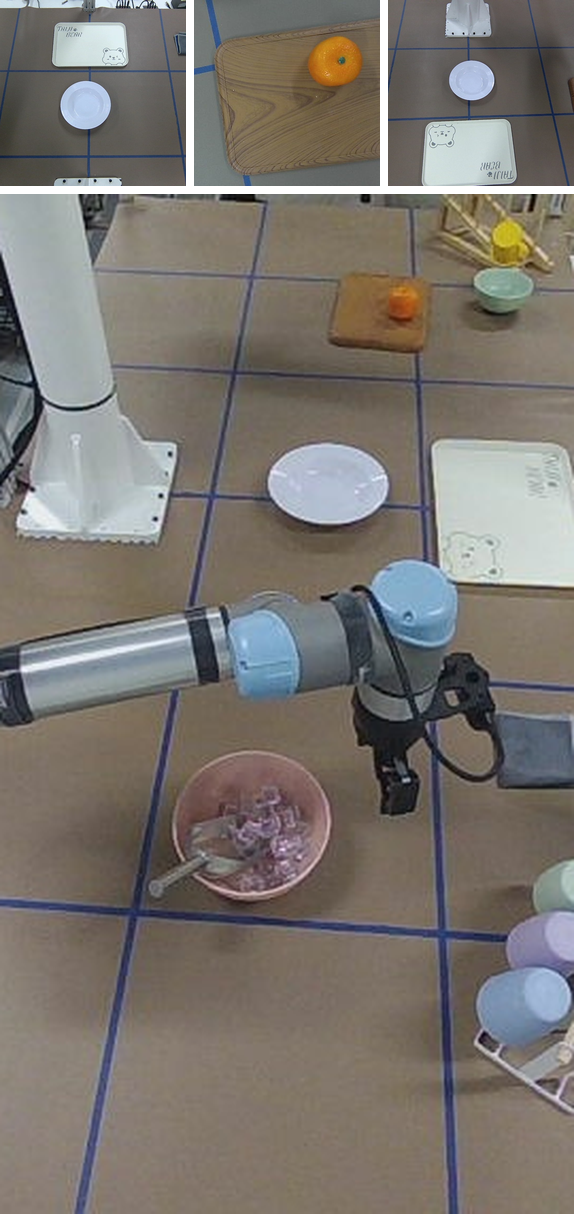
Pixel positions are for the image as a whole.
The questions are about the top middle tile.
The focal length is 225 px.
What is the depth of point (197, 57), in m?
0.37
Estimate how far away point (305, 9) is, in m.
0.37
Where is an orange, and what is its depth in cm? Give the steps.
Position in the image: (335, 61)
Opposite edges: (308, 61), (362, 61)
Size in the image = 362 - 308 = 54 px
True size ≈ 7.3 cm
Depth = focal length * true size / size in the image = 225 * 7.3 / 54 = 30.4 cm
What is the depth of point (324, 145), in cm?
35.2
